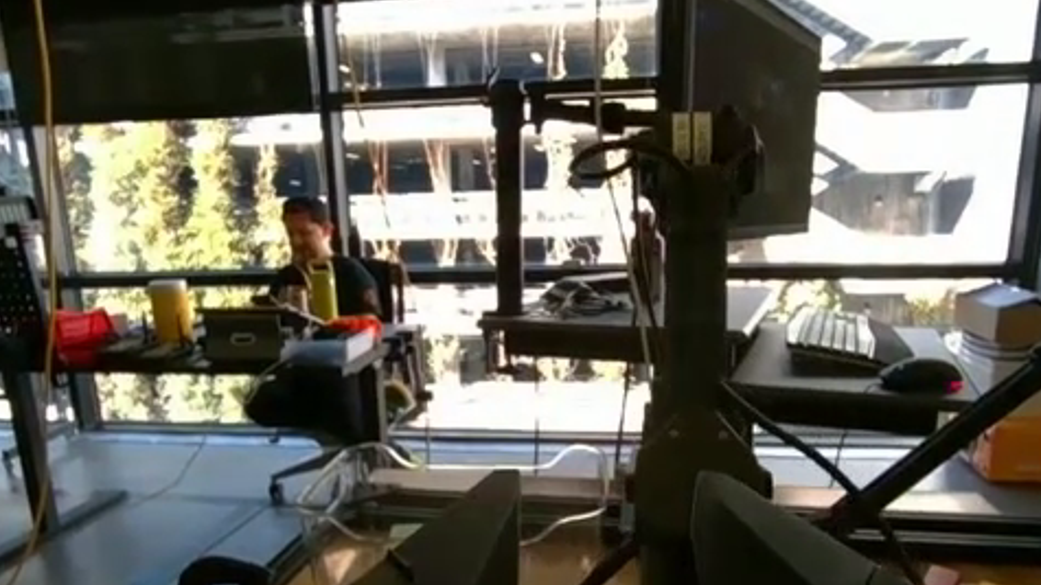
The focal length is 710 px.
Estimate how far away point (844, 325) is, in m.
1.396
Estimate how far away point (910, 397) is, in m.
1.021
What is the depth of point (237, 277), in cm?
346.5
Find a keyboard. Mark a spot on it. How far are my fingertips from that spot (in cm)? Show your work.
Where the fingertips would meet: at (602, 502), depth ≈ 11.0 cm
Keyboard: at (844, 342), depth ≈ 124.5 cm
Forward = object depth - fingertip depth = 124.5 - 11.0 = 113.5 cm
Right of the fingertips ≈ 53.2 cm
Down from the fingertips ≈ -8.2 cm
Straight-line distance = √(forward² + right² + down²) = √(113.5² + 53.2² + (-8.2)²) = 125.6 cm
